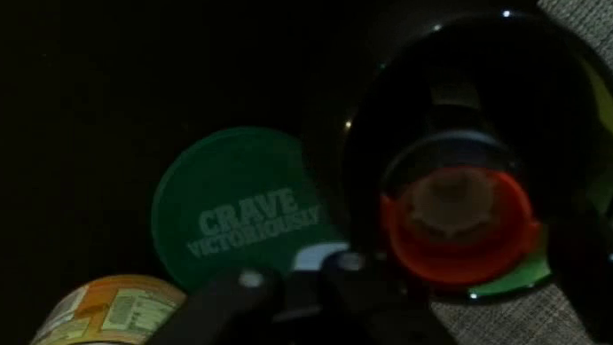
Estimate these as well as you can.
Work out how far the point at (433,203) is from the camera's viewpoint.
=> In this image, the depth of the point at (433,203) is roughly 157 millimetres.
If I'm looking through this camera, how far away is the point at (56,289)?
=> The range from the camera to the point at (56,289) is 315 millimetres.
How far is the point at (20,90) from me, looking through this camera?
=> The range from the camera to the point at (20,90) is 285 millimetres.
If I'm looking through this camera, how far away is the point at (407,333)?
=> From where the picture was taken, the point at (407,333) is about 96 millimetres away.
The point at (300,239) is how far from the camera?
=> In camera coordinates, the point at (300,239) has a depth of 313 millimetres.
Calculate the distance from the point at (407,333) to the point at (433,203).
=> The Euclidean distance from the point at (407,333) to the point at (433,203) measures 66 millimetres.
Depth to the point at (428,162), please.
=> In this image, the depth of the point at (428,162) is roughly 144 millimetres.
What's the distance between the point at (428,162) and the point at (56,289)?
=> The actual distance between the point at (428,162) and the point at (56,289) is close to 231 millimetres.
